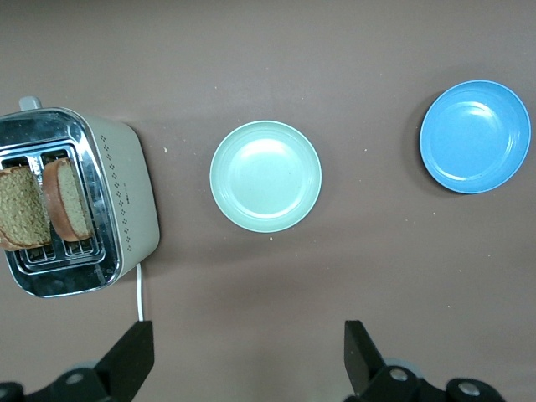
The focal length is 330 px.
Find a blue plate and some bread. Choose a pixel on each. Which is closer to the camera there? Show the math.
Blue plate: pixel (475, 131), depth ≈ 58.9 cm
Bread: pixel (25, 228), depth ≈ 41.6 cm
Depths: 41.6 < 58.9
Answer: bread
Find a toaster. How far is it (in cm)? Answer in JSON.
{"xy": [38, 136], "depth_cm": 41.0}
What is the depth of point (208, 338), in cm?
64.8
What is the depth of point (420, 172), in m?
0.604
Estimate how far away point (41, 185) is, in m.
0.418
